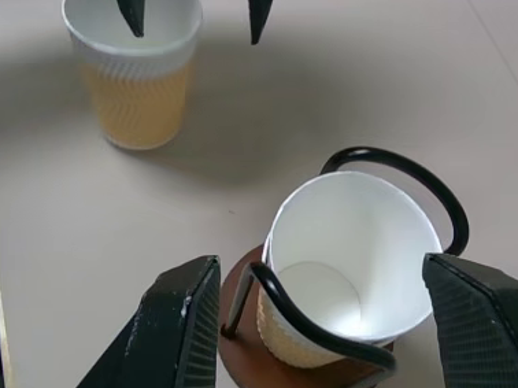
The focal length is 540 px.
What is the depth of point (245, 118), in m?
0.38
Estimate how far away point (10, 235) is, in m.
0.32
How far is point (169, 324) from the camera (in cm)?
7.3
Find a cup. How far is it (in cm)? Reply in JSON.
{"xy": [137, 78], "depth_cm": 28.6}
